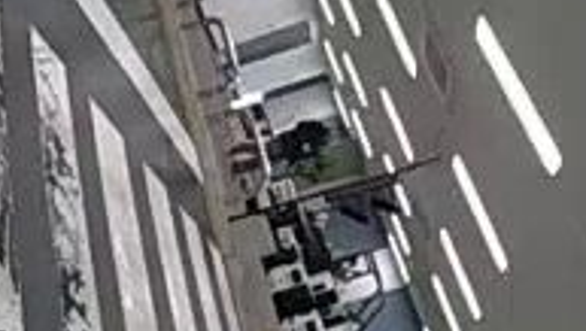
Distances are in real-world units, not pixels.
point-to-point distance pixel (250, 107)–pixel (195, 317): 4.2 meters
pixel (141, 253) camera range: 4.0 meters
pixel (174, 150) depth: 6.2 meters
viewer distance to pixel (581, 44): 3.7 meters
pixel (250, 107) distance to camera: 8.6 meters
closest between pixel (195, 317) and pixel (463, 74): Pixel (195, 317)
